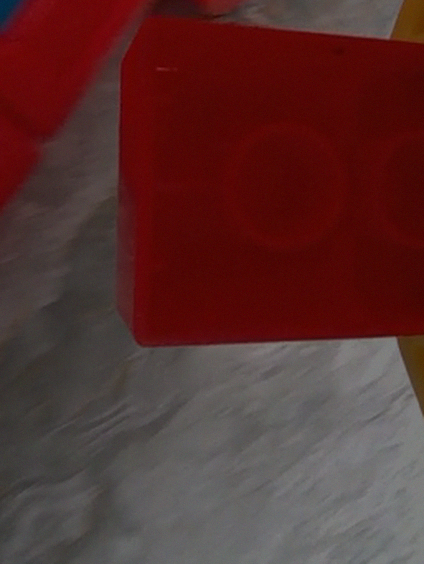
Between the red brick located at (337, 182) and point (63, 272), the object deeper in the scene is point (63, 272).
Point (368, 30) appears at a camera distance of 20.7 centimetres.
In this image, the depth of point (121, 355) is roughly 19.8 centimetres.
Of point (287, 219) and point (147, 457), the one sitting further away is point (147, 457).
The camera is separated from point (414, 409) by 19.8 centimetres.
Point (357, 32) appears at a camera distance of 20.7 centimetres.
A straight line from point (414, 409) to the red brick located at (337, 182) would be 15.3 centimetres long.
